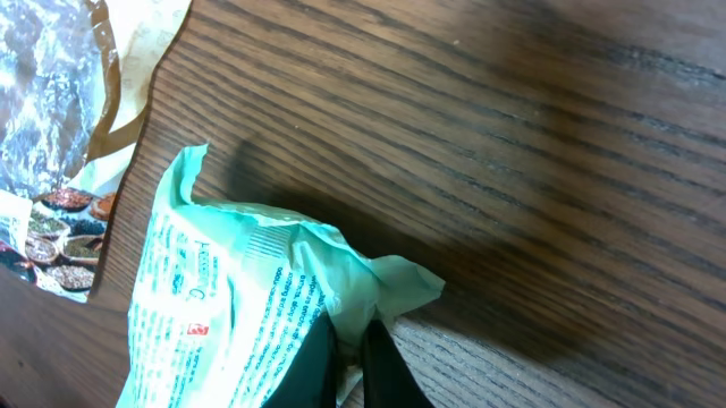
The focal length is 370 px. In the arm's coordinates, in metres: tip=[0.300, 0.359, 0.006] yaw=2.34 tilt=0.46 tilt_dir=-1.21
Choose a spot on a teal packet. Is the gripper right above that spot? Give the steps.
Teal packet: at (247, 266)
Going straight down, the gripper lands at: (359, 337)
Offset right in the picture ≈ -0.024 m
Offset up in the picture ≈ 0.020 m
Picture right, in the arm's axes = (cos(yaw), sin(yaw)) = (cos(2.34), sin(2.34)) = (-0.696, 0.718)
Picture up, in the arm's axes = (-sin(yaw), cos(yaw)) = (-0.718, -0.696)
Move = offset right * picture right + offset up * picture up = -0.024 * (-0.696, 0.718) + 0.020 * (-0.718, -0.696) = (0.002, -0.031) m
New position = tip + move = (0.300, 0.359) + (0.002, -0.031) = (0.302, 0.328) m
Length of the move = sqrt(0.002^2 + (-0.031)^2) = 0.031 m
Lined up (within 0.02 m)? 0.031 >= 0.02, so no
